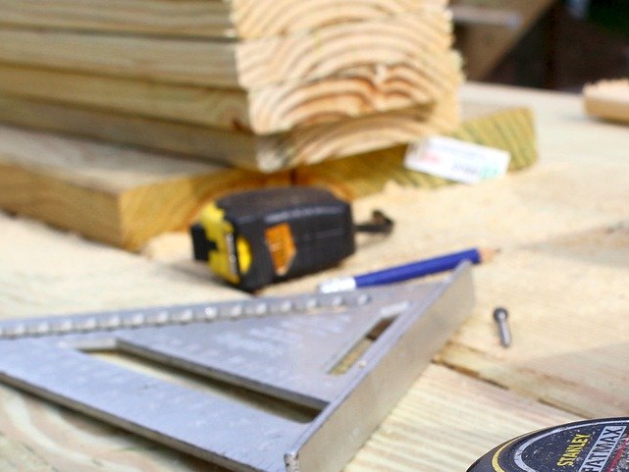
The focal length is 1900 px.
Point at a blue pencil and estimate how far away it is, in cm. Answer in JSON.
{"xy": [405, 271], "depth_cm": 76.6}
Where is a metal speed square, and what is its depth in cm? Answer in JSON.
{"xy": [233, 370], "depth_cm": 65.9}
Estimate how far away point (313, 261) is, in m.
0.803
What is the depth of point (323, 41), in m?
0.875
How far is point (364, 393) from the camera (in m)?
0.620
